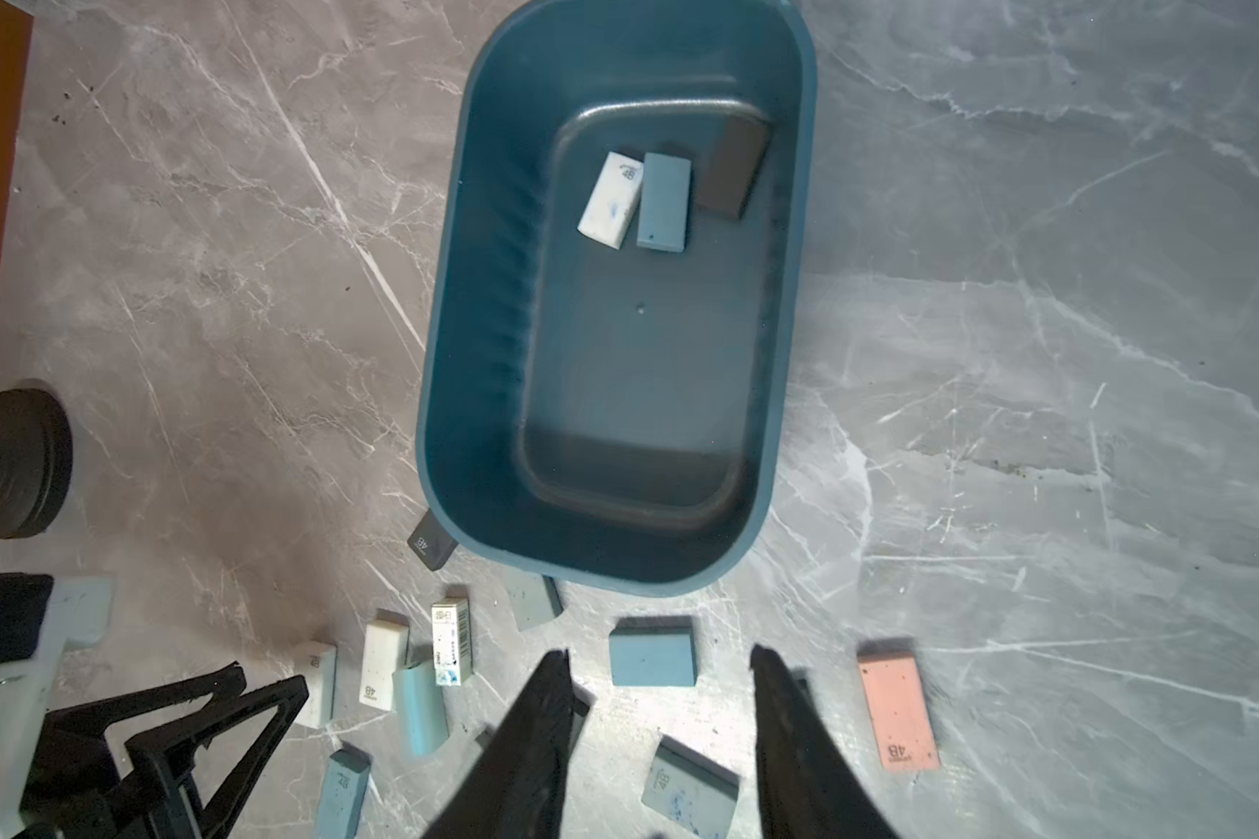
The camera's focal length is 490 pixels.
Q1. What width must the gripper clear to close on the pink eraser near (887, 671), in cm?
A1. 2.4 centimeters.

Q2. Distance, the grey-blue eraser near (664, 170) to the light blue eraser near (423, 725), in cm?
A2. 32.0 centimeters.

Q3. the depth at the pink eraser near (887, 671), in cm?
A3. 22.3 centimeters.

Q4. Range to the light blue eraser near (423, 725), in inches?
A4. 11.0 inches.

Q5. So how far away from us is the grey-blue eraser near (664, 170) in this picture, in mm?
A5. 259 millimeters.

